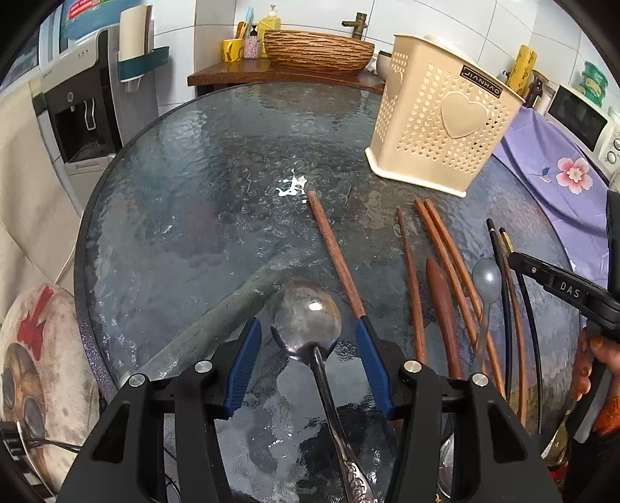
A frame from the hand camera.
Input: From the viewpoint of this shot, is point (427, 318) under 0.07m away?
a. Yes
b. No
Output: b
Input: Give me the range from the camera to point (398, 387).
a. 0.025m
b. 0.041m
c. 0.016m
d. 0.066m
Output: d
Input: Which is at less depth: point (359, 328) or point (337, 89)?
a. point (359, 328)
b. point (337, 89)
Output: a
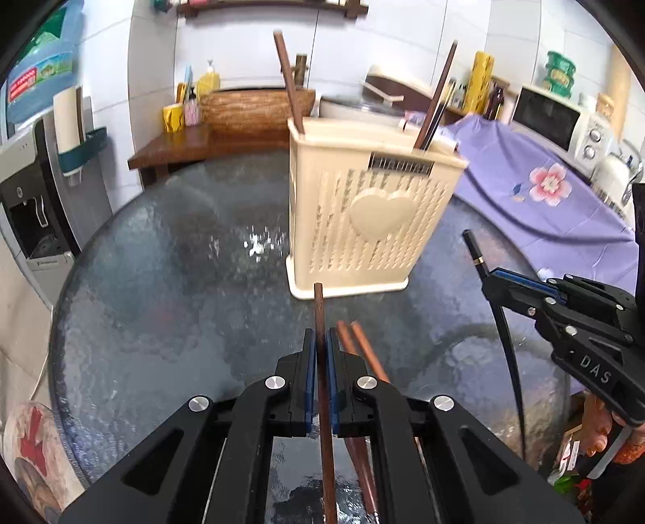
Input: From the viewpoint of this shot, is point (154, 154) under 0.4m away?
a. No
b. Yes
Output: a
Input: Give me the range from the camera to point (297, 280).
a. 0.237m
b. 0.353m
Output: a
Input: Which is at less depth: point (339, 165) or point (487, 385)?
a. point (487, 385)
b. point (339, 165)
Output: b
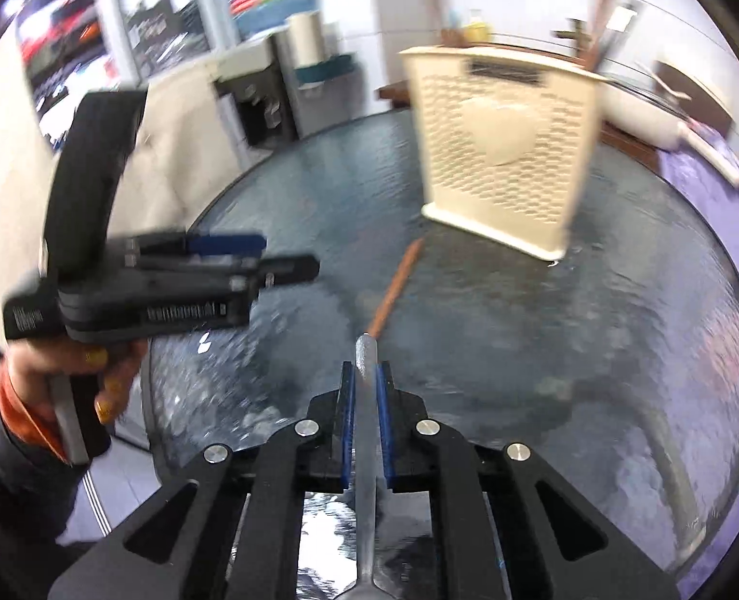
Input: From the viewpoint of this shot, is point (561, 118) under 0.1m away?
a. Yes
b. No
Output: b
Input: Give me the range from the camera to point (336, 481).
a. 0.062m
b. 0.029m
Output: a
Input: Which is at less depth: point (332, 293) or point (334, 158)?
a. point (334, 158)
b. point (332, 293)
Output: b
